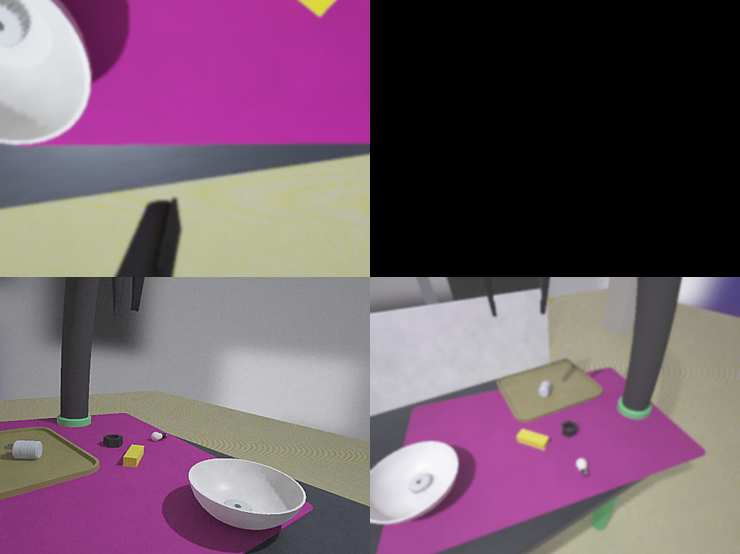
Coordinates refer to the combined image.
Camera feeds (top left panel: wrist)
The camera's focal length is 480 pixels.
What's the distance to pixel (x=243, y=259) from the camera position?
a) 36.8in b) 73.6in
b
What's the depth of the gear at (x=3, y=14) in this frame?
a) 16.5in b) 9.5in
a
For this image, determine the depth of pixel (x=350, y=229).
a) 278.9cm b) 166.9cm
b
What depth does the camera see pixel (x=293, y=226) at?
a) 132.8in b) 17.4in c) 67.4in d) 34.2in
c
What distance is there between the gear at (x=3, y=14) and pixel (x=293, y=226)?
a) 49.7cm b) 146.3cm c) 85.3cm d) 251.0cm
b
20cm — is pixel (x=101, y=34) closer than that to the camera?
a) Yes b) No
b
